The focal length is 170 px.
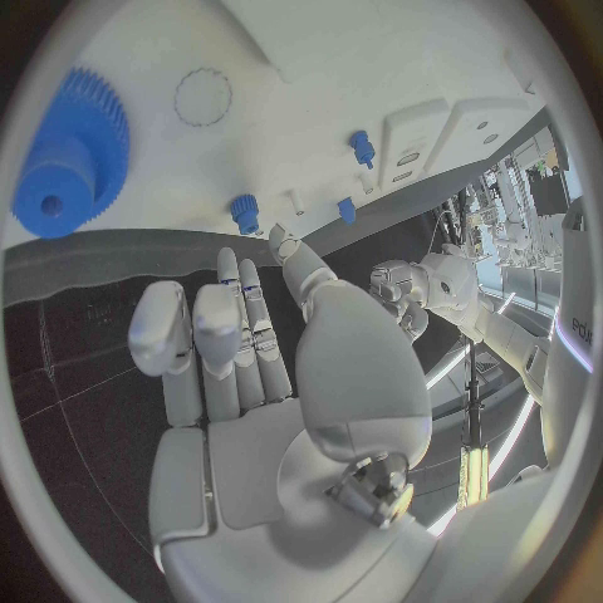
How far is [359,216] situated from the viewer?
30.4 centimetres

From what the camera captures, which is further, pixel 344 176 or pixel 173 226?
pixel 344 176

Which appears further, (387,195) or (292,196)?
(387,195)

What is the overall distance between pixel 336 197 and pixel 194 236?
0.165 metres

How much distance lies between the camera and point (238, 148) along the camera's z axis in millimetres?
75

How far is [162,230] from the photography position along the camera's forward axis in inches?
4.69

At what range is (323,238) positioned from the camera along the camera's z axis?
37.8 cm

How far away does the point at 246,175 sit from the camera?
0.099m

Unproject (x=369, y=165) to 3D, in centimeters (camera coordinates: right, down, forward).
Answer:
(5.2, -7.6, 9.7)

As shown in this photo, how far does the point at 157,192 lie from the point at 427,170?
274 millimetres

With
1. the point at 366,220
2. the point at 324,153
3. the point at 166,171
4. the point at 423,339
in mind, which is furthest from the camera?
the point at 423,339

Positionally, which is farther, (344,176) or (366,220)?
(366,220)

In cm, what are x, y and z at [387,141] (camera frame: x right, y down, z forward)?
(7.0, -9.7, 9.6)

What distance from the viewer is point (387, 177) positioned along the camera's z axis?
0.495 ft

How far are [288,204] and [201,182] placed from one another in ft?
0.310

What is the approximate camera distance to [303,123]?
75 mm

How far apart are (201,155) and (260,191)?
60mm

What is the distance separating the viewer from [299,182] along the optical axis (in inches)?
5.21

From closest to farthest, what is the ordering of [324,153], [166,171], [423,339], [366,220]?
[166,171], [324,153], [366,220], [423,339]

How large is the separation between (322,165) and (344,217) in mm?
94

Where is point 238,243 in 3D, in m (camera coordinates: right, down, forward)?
(-0.080, -0.065, 0.223)

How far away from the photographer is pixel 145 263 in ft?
0.466
